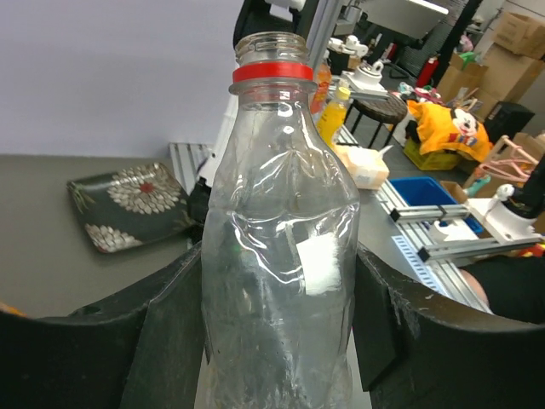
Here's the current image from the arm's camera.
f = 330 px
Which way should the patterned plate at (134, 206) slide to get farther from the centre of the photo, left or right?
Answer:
Left.
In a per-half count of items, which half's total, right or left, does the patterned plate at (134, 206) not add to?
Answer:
Right.
